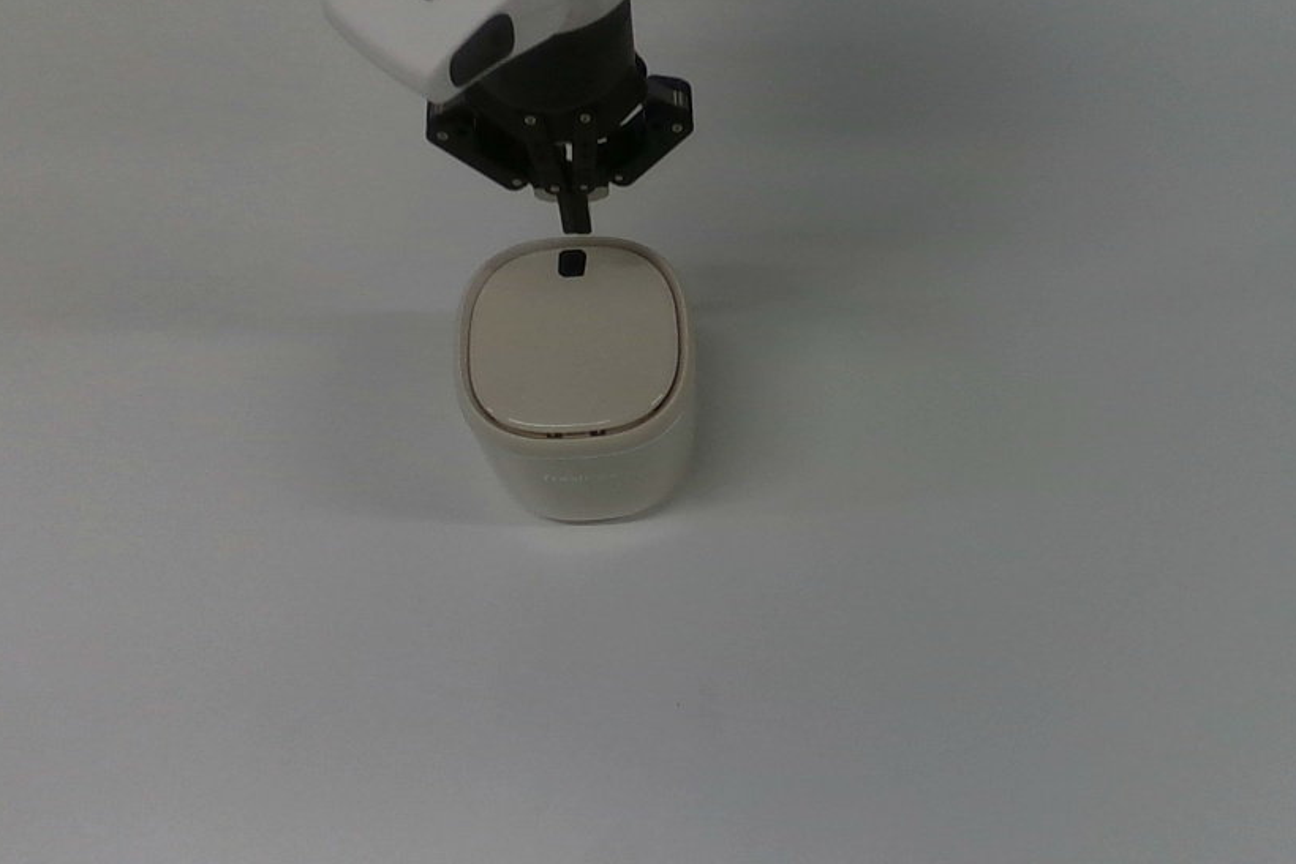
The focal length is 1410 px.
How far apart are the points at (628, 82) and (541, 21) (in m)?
0.092
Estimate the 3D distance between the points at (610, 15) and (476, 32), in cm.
7.5
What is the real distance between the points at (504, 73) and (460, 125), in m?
0.076
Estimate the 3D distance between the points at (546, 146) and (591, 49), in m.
0.082
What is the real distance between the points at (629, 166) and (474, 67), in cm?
15.5
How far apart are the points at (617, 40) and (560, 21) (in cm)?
4.5
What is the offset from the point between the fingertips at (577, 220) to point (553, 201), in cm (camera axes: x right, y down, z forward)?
-0.8, -0.7, -2.7
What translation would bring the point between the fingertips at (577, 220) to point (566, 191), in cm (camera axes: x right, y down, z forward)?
-0.1, -1.0, -3.4
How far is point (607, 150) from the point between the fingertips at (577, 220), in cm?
5.7
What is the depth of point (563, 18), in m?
0.559
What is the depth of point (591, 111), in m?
0.645
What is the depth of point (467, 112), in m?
0.657
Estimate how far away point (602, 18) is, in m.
0.583
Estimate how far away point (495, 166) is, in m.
0.681
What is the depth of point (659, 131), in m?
0.668
